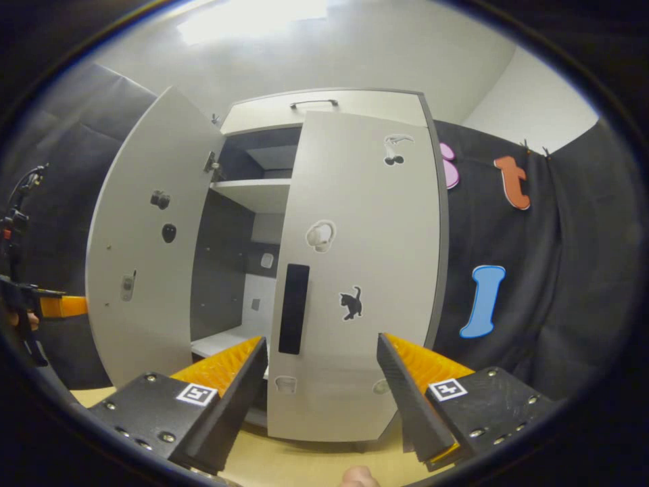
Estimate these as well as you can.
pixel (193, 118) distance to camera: 0.297 m
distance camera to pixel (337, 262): 0.303 m
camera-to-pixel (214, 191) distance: 0.451 m
